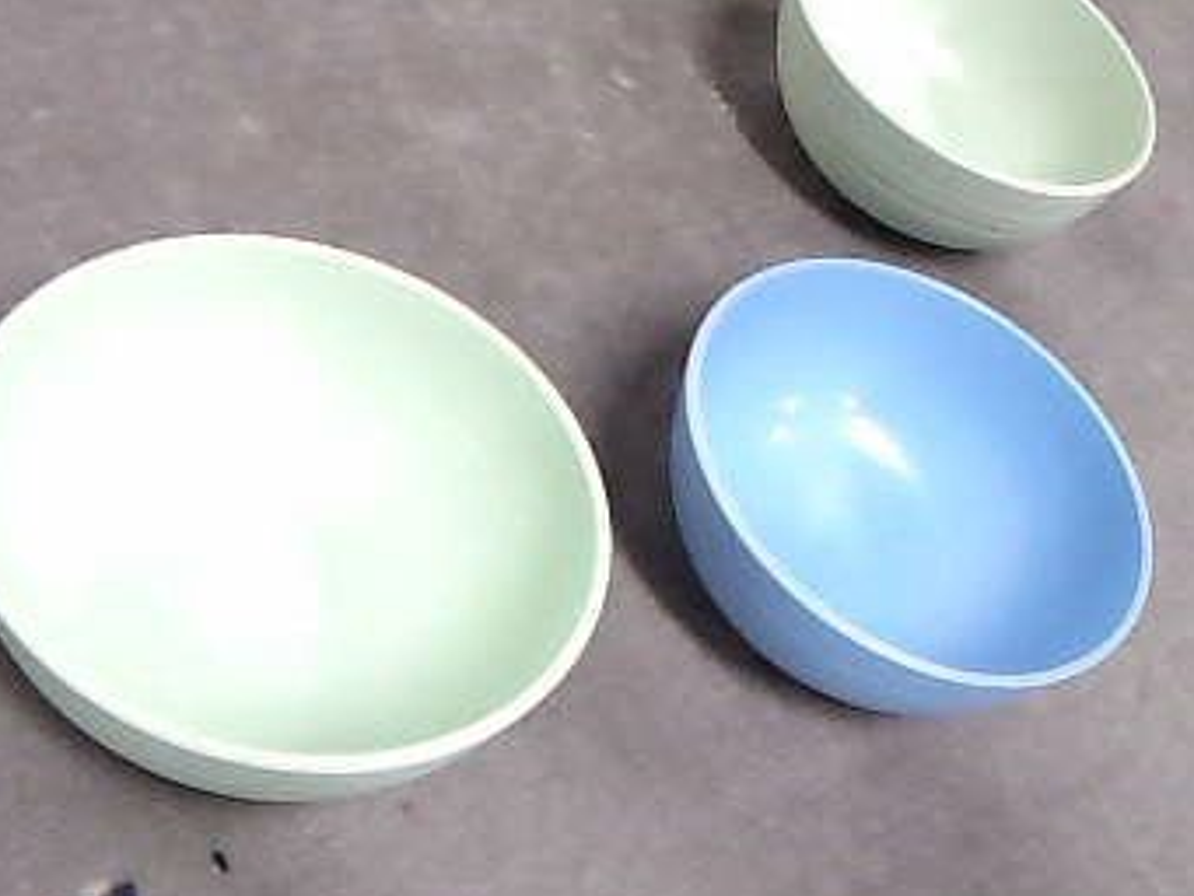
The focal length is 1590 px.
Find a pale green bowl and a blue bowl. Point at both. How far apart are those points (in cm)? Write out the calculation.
Pale green bowl: at (278, 505), depth ≈ 38.3 cm
Blue bowl: at (908, 502), depth ≈ 46.5 cm
Offset in the image plane ≈ 16.4 cm
Depth offset = 46.5 - 38.3 = 8.2 cm
Total distance = sqrt(offset in the image plane^2 + depth offset^2) = sqrt(16.4^2 + 8.2^2) = 18.3 cm
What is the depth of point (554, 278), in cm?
47.6
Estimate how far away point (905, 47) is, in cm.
57.5
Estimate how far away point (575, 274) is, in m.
0.48
